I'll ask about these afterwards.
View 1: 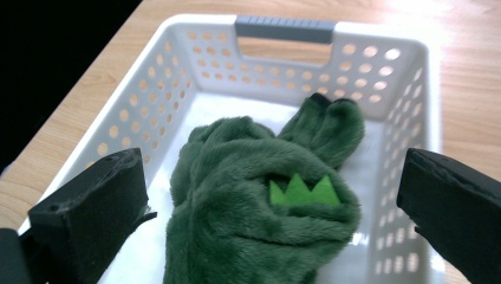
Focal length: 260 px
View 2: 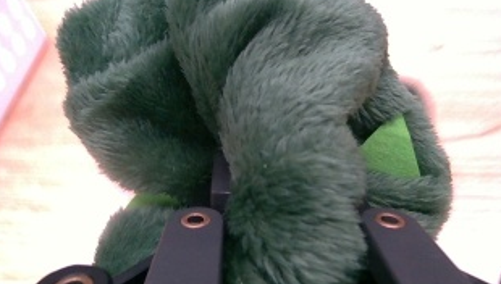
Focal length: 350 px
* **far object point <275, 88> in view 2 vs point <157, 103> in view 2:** point <157, 103> in view 2
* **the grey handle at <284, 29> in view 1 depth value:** 0.20 m
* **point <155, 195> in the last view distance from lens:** 0.11 m
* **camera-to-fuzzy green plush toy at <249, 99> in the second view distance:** 0.08 m
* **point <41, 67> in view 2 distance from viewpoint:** 0.24 m
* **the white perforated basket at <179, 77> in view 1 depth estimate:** 0.24 m
